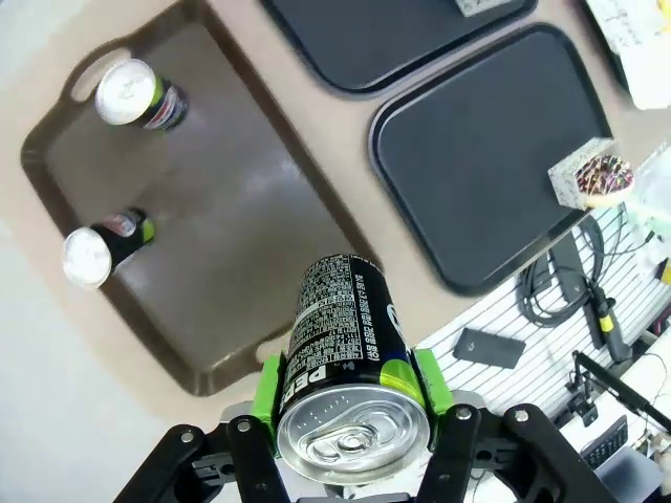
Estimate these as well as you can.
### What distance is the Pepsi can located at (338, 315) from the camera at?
Around 14.2 centimetres.

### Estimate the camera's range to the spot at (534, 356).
Around 70.6 centimetres.

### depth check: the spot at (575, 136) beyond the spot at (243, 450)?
Yes.

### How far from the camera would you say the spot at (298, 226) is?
Around 41.4 centimetres.

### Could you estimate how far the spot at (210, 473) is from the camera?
Around 9.7 centimetres.

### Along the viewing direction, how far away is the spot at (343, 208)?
Around 40.6 centimetres.

